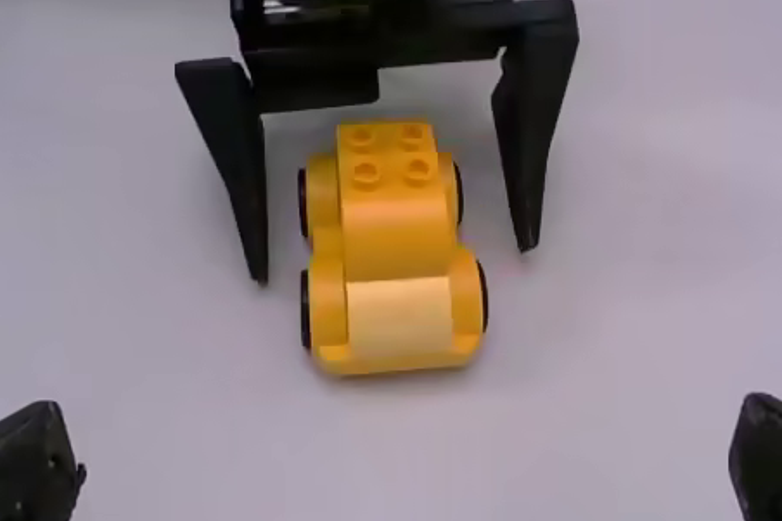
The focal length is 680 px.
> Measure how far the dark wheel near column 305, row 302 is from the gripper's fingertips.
Roughly 126 mm.
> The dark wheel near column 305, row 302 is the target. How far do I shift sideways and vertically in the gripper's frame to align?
31 mm left; 55 mm down.
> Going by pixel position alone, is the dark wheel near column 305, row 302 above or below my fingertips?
Above.
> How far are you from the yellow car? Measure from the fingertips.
Roughly 111 mm.
